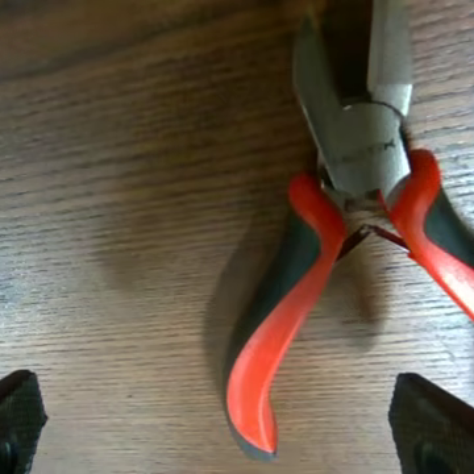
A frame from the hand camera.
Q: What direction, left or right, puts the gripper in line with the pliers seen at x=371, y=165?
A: Right.
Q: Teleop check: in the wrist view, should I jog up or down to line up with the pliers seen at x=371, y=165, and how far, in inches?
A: Up 2.1 inches.
